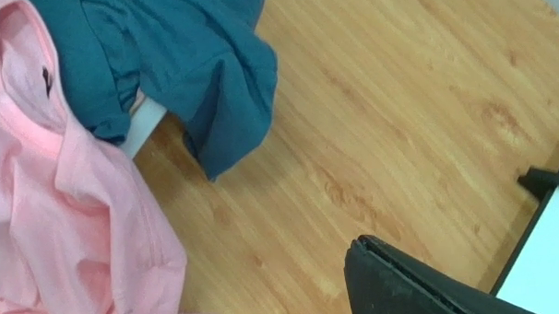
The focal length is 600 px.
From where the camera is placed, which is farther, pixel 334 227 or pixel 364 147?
pixel 364 147

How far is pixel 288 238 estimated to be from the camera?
1.761 feet

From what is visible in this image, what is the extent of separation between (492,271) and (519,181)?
0.313 ft

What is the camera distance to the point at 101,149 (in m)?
0.37

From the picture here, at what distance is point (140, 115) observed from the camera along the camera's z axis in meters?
0.42

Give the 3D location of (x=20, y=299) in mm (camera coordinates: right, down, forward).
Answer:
(-192, 107, 414)

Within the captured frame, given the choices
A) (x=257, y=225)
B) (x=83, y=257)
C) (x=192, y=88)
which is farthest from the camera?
(x=257, y=225)

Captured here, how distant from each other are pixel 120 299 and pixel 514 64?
0.48 metres

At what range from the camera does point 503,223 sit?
0.60m

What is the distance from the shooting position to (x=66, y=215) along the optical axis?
0.37 m

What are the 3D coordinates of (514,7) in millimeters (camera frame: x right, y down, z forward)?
(246, -160, 696)

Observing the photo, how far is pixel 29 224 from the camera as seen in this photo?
0.37 meters

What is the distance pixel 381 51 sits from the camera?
24.92 inches

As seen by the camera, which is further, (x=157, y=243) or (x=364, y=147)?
(x=364, y=147)

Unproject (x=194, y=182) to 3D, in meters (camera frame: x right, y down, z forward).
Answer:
(-0.078, 0.023, 0.530)

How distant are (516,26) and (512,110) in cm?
10.2

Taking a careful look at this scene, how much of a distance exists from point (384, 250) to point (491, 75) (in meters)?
0.57

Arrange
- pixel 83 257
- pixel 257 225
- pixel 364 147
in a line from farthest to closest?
pixel 364 147, pixel 257 225, pixel 83 257

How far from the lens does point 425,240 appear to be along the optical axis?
573 millimetres

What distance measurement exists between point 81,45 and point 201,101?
0.11m

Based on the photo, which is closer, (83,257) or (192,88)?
(83,257)

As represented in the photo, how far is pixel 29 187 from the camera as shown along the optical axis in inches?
14.53

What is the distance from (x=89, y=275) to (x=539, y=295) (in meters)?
0.37
